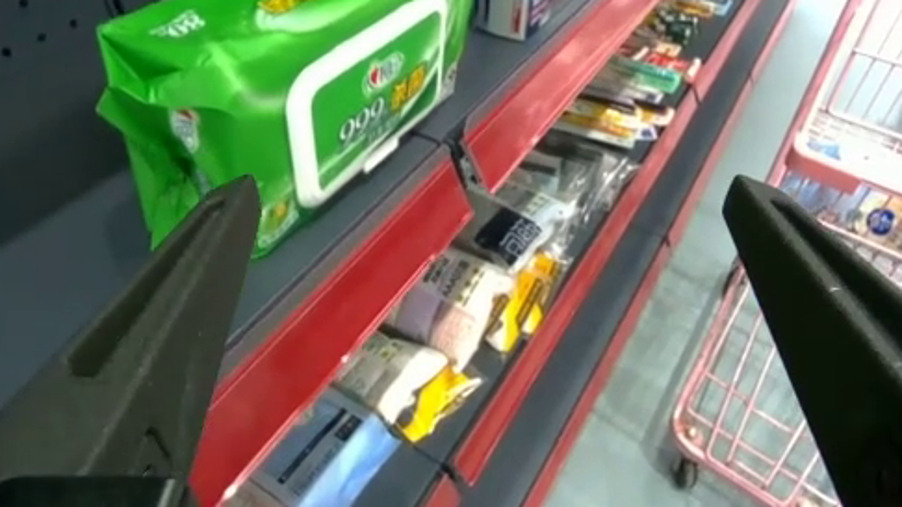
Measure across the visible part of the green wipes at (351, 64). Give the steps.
Actual span ≈ 19.8 cm
Opposite edges: (130, 163), (473, 11)
Span in the image = √((473 - 130)² + (163 - 11)²) = 375 px
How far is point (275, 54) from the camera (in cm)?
23.7
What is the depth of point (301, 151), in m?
0.266
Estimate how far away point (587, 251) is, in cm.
85.7
